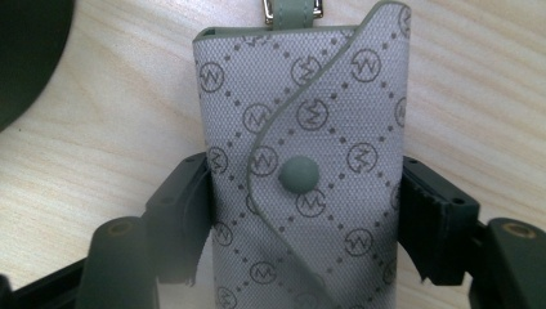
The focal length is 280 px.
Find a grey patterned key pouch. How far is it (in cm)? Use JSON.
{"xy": [301, 86], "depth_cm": 6.7}
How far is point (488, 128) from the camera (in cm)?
10.1
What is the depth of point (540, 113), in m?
0.100
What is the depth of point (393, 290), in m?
0.075
